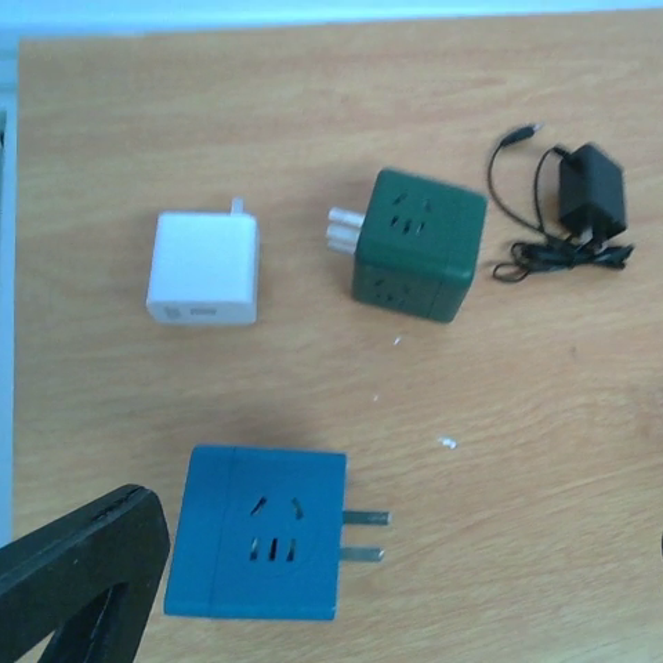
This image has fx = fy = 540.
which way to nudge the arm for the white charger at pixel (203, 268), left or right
Left.
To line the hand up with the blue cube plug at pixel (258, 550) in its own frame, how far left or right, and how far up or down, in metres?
0.056 m left; 0.083 m down.
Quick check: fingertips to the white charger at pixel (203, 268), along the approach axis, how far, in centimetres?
Approx. 17.9 cm.
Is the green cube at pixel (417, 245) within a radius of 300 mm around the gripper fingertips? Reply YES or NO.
YES.
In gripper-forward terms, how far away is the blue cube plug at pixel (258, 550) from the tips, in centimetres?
Approx. 6.5 cm.
